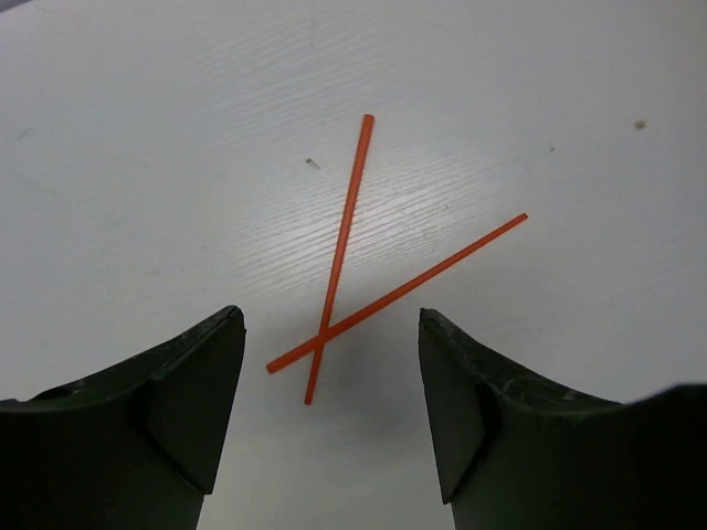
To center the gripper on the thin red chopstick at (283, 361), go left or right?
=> Left.
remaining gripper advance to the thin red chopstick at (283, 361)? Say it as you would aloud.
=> Five centimetres.
